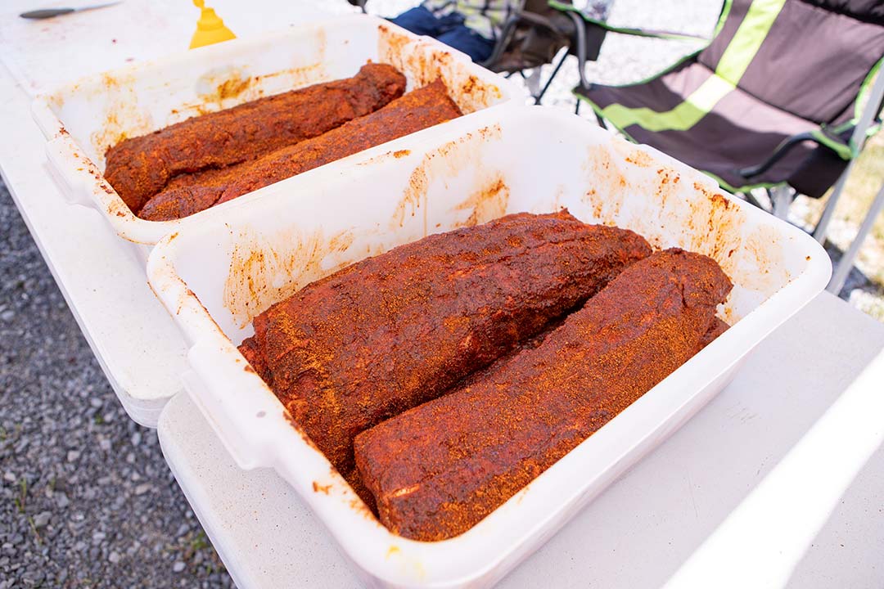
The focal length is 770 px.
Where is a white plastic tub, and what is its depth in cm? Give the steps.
Position in the image: (231, 86)
Edge pixels: (47, 139), (503, 78)
Apparent size = sqrt((503 - 47)^2 + (139 - 78)^2) = 460 px
Physical size: about 48.0 cm
Depth = focal length * physical size / apparent size = 770 * 48.0 / 460 = 80.3 cm
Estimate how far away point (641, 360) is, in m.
0.568
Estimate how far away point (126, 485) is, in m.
0.882
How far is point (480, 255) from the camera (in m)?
0.630
